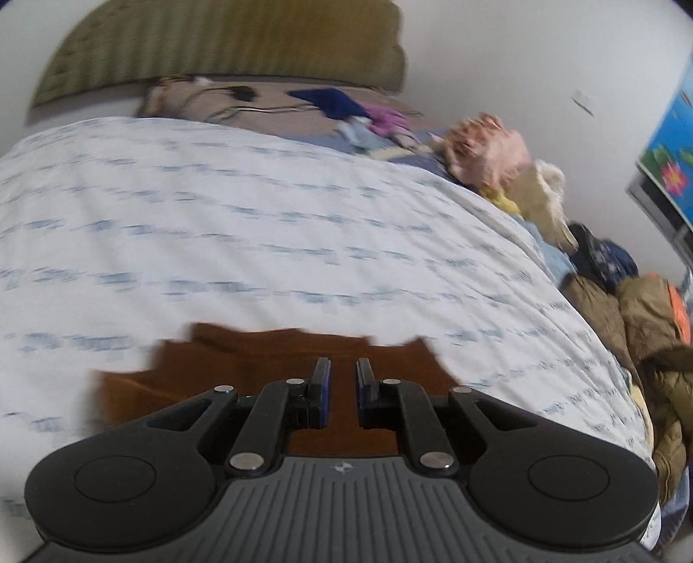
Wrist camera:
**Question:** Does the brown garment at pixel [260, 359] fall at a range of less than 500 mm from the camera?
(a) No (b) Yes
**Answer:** (b) Yes

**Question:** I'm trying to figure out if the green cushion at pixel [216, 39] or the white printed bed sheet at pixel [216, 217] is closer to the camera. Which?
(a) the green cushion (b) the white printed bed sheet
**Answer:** (b) the white printed bed sheet

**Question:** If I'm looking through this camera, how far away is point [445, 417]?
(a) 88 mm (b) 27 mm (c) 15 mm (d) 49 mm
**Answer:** (a) 88 mm

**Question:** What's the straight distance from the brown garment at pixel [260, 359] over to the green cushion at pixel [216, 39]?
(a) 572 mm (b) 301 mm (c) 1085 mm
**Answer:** (c) 1085 mm

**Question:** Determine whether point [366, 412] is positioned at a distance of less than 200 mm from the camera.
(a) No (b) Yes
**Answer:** (b) Yes

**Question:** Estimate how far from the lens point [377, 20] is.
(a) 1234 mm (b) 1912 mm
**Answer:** (a) 1234 mm

